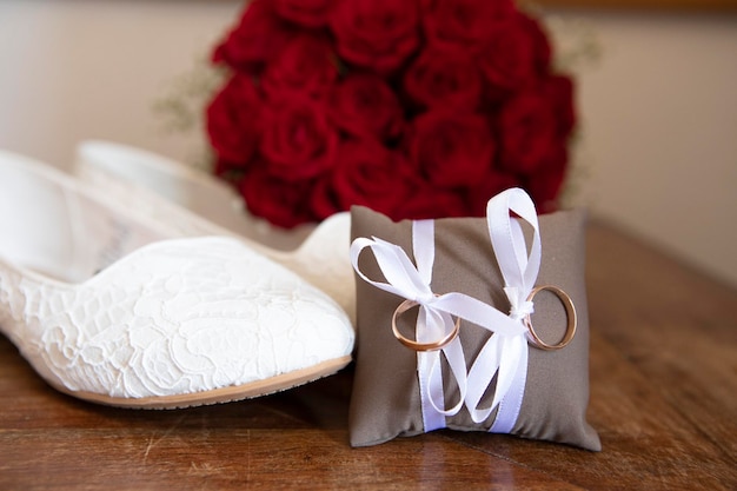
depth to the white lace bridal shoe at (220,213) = 57 cm
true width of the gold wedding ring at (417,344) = 2 cm
